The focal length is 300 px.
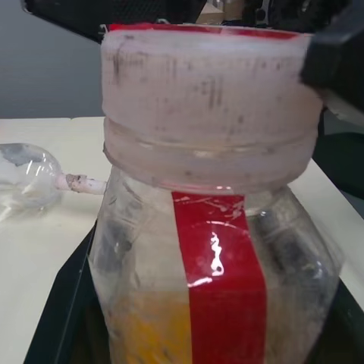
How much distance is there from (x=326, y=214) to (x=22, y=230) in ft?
1.048

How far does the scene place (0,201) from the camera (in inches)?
12.49

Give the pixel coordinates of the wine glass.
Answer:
[13, 178]

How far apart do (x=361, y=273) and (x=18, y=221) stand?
32.9cm

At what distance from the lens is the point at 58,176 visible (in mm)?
307

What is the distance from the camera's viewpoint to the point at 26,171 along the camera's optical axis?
0.301 metres

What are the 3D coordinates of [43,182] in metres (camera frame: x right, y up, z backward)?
(-0.146, -0.001, -0.306)

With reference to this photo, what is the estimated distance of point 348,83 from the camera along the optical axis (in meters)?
0.065

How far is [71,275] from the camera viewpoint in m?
0.064

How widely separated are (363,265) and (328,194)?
0.372 feet

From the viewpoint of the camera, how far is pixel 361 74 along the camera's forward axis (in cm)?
7.0

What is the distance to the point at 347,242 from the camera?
29.5 centimetres

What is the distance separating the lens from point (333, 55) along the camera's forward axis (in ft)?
0.181

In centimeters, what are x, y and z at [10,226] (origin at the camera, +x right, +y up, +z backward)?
(-17.8, -4.6, -29.6)

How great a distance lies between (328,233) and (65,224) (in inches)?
10.39
